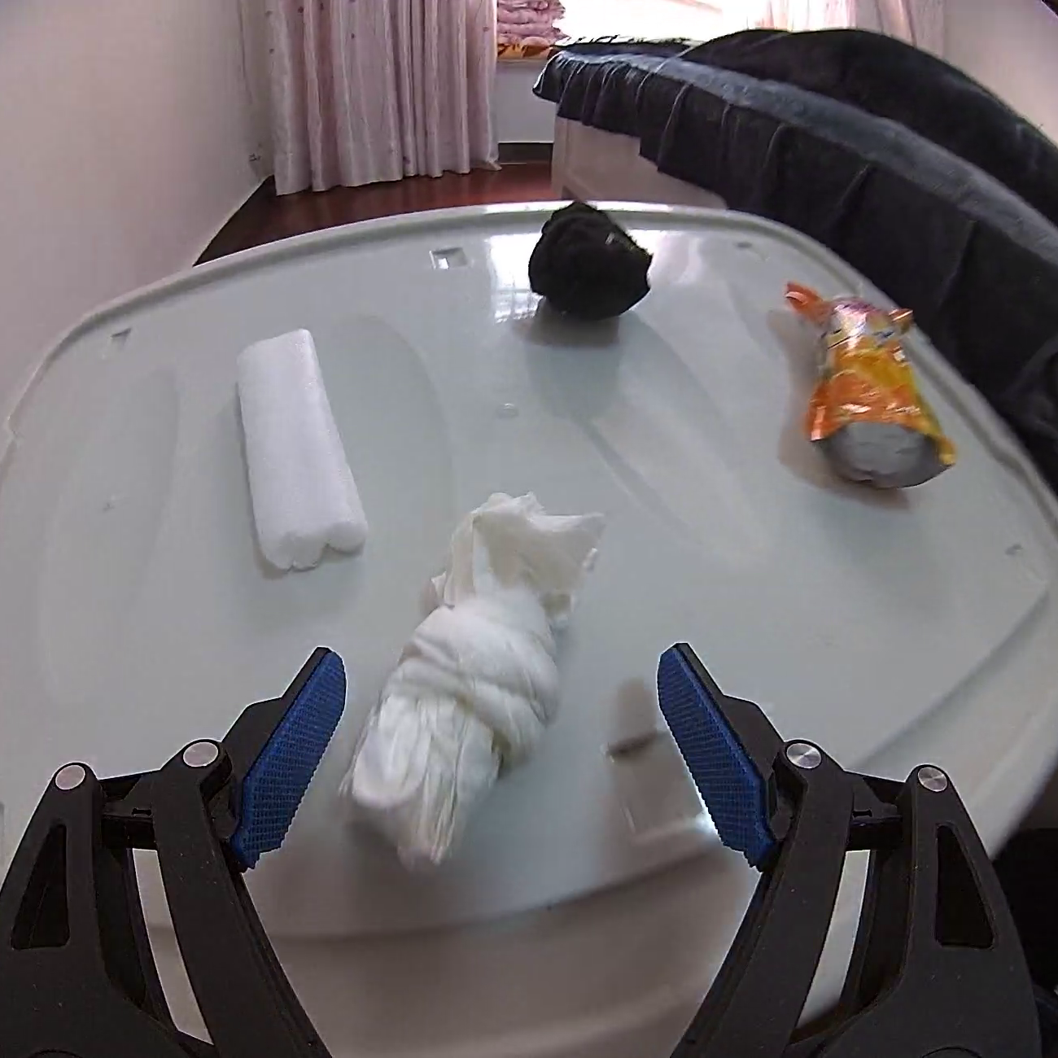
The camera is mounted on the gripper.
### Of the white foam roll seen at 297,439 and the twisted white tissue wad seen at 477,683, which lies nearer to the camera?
The twisted white tissue wad.

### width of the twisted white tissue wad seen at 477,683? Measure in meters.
0.038 m.

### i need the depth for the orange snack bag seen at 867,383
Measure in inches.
6.2 in.

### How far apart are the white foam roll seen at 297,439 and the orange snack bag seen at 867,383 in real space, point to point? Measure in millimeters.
222 mm.

